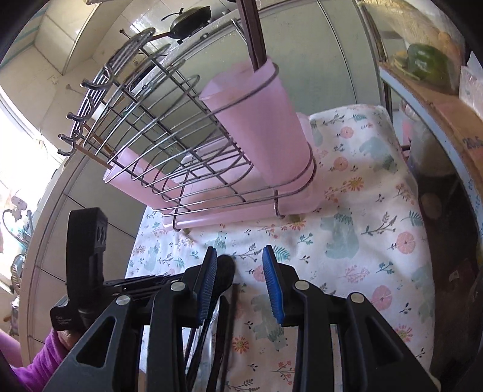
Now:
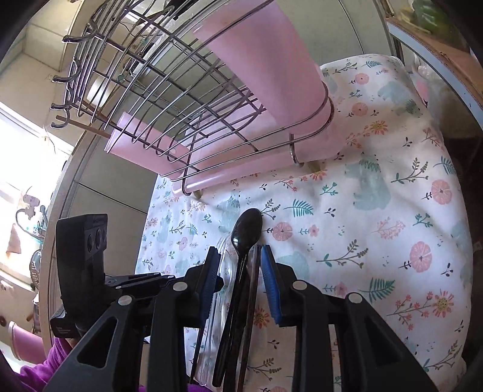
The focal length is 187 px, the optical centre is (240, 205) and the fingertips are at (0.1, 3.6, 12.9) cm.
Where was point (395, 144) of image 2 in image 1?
[368, 200]
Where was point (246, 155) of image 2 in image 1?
[235, 204]
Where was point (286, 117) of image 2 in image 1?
[273, 178]
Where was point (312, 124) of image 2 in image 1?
[295, 184]
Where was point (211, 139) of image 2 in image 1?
[205, 189]
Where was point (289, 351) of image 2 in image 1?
[267, 373]
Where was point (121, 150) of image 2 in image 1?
[119, 182]
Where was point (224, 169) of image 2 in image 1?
[213, 213]
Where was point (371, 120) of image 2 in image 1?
[350, 176]
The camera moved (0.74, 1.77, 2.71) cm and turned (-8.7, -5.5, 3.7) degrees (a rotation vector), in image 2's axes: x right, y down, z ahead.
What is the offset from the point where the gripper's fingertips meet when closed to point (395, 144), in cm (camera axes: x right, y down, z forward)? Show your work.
In image 1: (368, 200)
Lens distortion: too large to triangulate
Estimated depth ≈ 12.3 cm
Right of the camera ≈ 14.6 cm
Down from the camera ≈ -5.7 cm
From the fingertips = (right, down, depth) - fingertips = (14.6, -5.7, 12.3) - (0.1, 3.6, 12.9) = (14.5, -9.3, -0.6) cm
Is that point where the fingertips would close? no
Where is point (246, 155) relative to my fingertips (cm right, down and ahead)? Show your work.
In image 1: (235, 204)
Lens distortion: small
Without the rotation = (235, 204) rotated by (8.7, 5.5, -3.7) degrees = (252, 175)
Disparity in y = 175 - 155 = 20 px
Pixels from centre = 175 - 205 = -30 px
Depth = (focal length × move down - pixels from centre × move ahead) / disparity = (187 × 1.77 - (-30) × 2.71) / 20 = (330.99 - (-81.3)) / 20 = 412.29 / 20 = 20.6 cm
Right of the camera = (x - centre x) × depth / focal length = (246 - 240) × 20.6 / 187 = 0.7 cm
Down from the camera = (y - centre y) × depth / focal length = (155 - 205) × 20.6 / 187 = -5.5 cm
From the fingertips = (right, down, depth) - fingertips = (0.7, -5.5, 20.6) - (0.1, 3.6, 12.9) = (0.6, -9.1, 7.7) cm
Is that point where the fingertips would close? no
